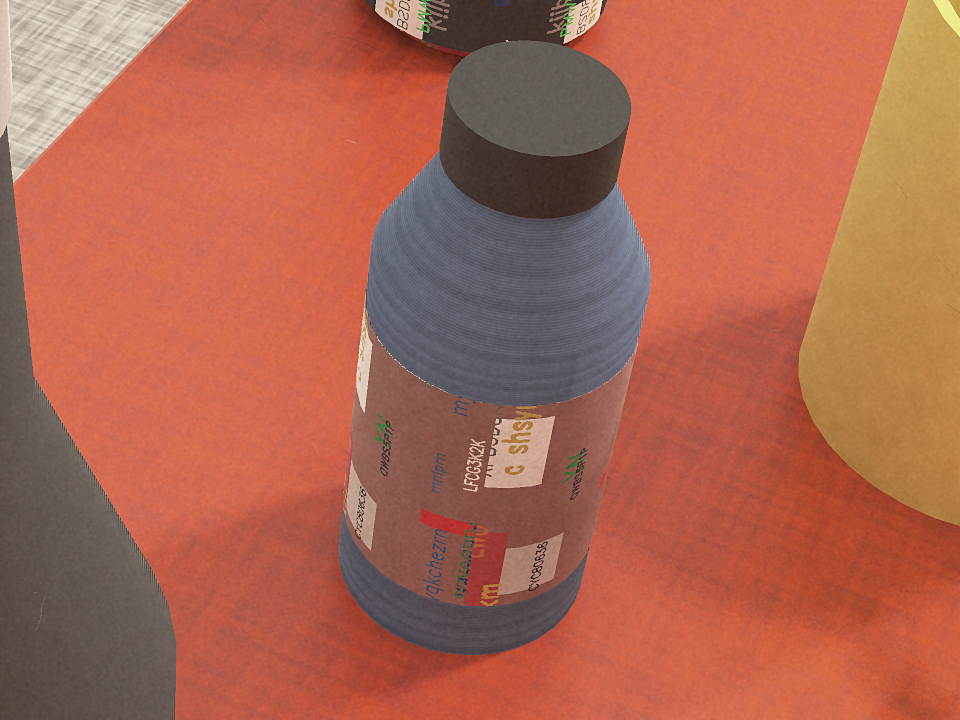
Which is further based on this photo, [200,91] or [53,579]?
[200,91]

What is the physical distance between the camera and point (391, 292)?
0.365m

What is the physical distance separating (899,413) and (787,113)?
0.418ft

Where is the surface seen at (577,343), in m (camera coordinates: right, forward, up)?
(0.016, 0.361, 0.003)

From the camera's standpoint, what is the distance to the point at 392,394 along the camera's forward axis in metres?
0.377

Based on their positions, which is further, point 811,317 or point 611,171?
point 811,317

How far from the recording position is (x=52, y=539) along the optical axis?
20.8 cm

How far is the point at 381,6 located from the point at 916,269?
178 mm

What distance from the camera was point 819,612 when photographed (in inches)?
17.02

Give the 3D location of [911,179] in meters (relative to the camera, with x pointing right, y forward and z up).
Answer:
(0.083, 0.416, 0.035)

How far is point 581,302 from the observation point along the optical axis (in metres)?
0.359

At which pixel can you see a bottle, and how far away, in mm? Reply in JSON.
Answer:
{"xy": [495, 357], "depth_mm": 359}

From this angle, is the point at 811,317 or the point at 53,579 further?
the point at 811,317

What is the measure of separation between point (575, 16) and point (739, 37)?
0.051m

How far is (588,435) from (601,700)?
5.9 centimetres

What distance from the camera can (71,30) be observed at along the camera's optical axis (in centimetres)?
161.7

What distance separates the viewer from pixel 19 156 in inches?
59.42

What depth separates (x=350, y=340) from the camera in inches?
18.56
